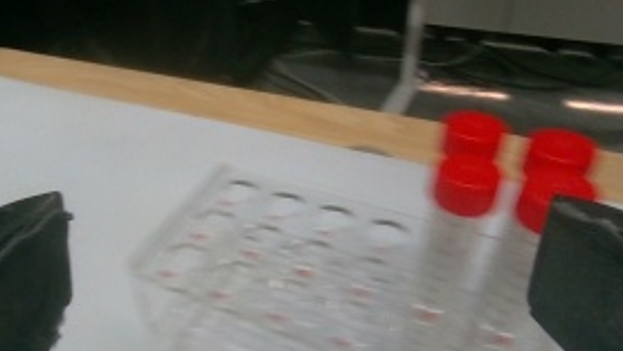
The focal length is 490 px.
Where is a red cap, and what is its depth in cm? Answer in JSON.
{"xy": [468, 176], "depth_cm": 14.3}
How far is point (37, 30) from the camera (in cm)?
156.7
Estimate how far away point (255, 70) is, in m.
1.866
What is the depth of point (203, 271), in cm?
19.9
